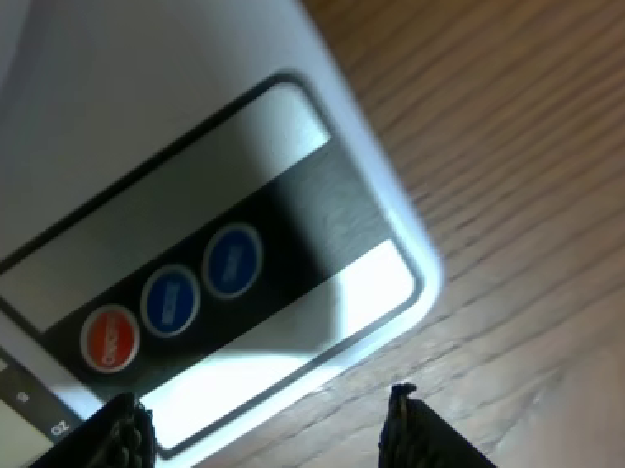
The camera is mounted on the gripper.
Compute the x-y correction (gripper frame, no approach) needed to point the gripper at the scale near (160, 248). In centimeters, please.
2.0 left / 2.8 up
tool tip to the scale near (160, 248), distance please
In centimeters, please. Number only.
3.8
